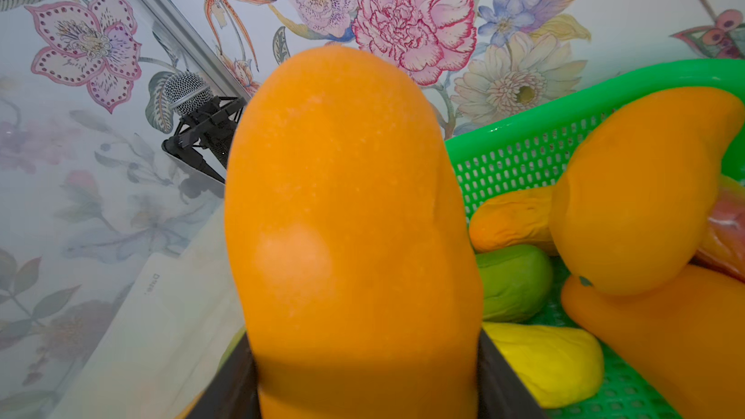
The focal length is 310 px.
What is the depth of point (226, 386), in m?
0.070
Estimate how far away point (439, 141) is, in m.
0.082
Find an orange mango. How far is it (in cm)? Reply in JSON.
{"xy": [348, 218], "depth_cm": 6.5}
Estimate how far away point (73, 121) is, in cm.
47.8
